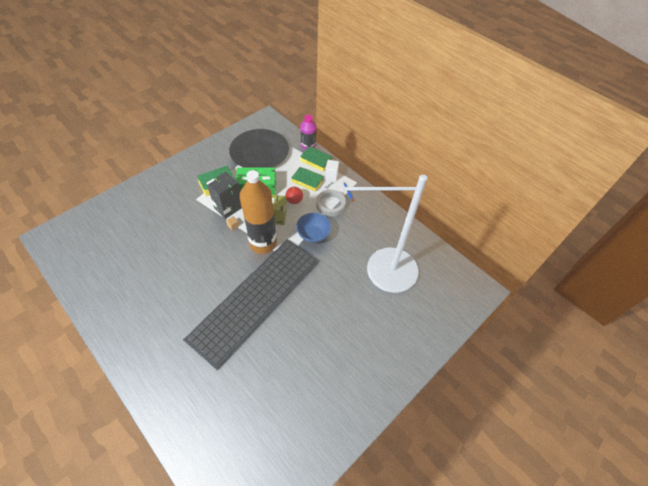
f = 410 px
Of the plate @ (258,148) and the box @ (225,194), which has the smaller depth? -> box
Of the block @ (331,171) and the spot at (242,304), which has the smaller depth? -> spot at (242,304)
Of the spot at (218,198) and the sponge @ (315,158), which has the smaller depth? -> spot at (218,198)
Of the spot at (410,275) and the spot at (217,151), which has the smaller depth? -> spot at (410,275)
Of the spot at (211,176) and the spot at (318,396), which has the smaller depth? -> spot at (318,396)
Compute the depth of the spot at (320,5) in camera coordinates. [m] Just the number. -> 1.57
Calculate the distance from the block @ (331,171) to the box @ (225,194). [m] Just the number. -> 0.38
